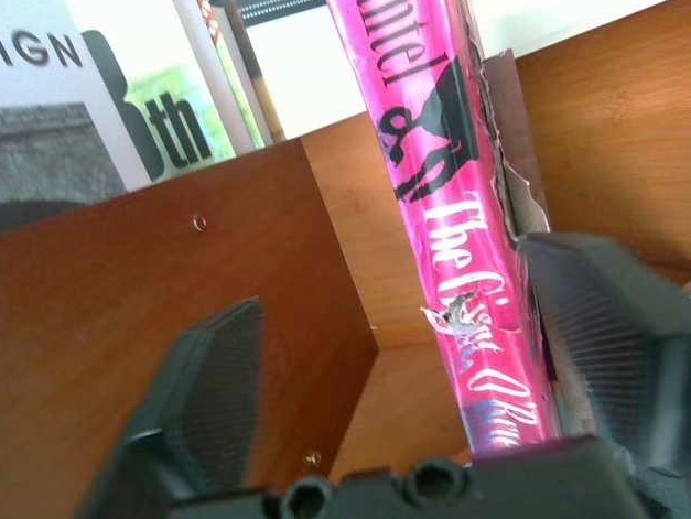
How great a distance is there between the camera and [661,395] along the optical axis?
0.06 metres

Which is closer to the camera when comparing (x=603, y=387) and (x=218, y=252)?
(x=603, y=387)

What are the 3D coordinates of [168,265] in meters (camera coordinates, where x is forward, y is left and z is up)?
(0.184, 0.075, -0.002)

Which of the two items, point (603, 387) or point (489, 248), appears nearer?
point (603, 387)

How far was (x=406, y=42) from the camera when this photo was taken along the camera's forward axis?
0.320 feet

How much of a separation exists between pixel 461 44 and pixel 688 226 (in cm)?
25.9

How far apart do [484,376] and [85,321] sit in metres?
0.13

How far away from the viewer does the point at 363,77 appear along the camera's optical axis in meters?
0.11

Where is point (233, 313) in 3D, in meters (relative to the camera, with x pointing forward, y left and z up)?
(0.100, 0.026, -0.012)

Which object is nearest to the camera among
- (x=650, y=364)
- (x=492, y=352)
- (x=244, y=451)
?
(x=650, y=364)

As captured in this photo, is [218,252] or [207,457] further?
[218,252]

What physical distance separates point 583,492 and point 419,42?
0.09m

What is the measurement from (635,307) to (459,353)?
6.5 centimetres

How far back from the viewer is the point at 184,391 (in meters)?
0.07

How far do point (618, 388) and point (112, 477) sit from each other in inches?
3.27

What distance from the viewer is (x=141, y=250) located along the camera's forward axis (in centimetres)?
17.0

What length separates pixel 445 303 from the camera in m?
0.12

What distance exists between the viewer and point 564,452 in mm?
51

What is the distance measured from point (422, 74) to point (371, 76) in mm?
13

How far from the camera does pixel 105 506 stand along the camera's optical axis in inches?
2.41

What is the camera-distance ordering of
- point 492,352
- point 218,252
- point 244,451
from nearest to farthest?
point 244,451 < point 492,352 < point 218,252

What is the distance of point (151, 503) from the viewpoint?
2.64 inches

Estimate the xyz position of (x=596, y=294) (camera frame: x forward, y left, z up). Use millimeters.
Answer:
(78, -45, -6)
